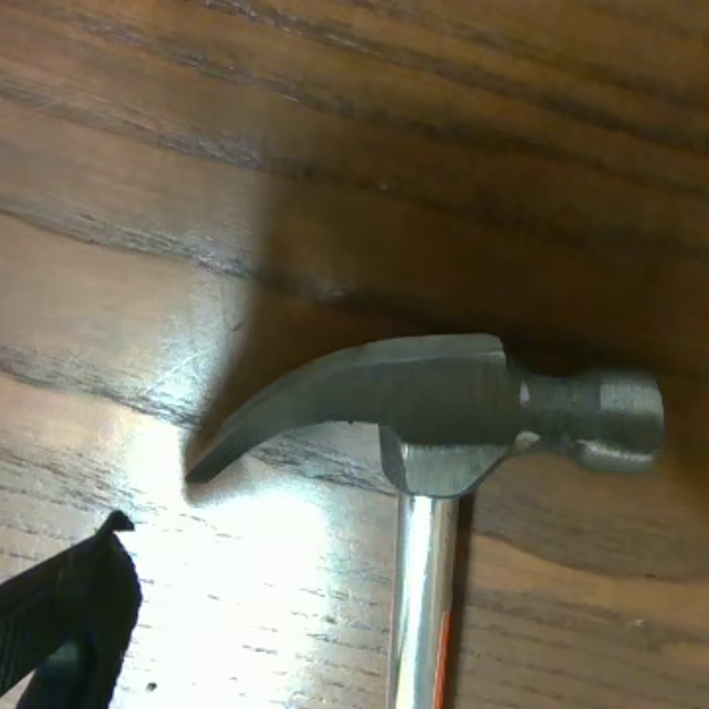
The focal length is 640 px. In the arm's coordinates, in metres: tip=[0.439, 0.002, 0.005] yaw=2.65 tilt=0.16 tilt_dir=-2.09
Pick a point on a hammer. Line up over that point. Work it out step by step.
Hammer: at (461, 402)
Going straight down, the gripper lands at: (434, 531)
Gap right in the image ≈ 0.004 m
Gap up in the image ≈ 0.029 m
Image right, in the arm's axes = (cos(yaw), sin(yaw)) = (cos(2.65), sin(2.65)) = (-0.882, 0.472)
Image up, in the arm's axes = (-sin(yaw), cos(yaw)) = (-0.472, -0.882)
Move = gap right · image right + gap up · image up = 0.004 · (-0.882, 0.472) + 0.029 · (-0.472, -0.882) = (-0.017, -0.024) m
Goal = tip + move = (0.439, 0.002) + (-0.017, -0.024) = (0.422, -0.022) m
Distance to move = √((-0.017)² + (-0.024)²) = 0.029 m
Lined up to begin with (within 0.02 m)? 0.029 ≥ 0.02, so no
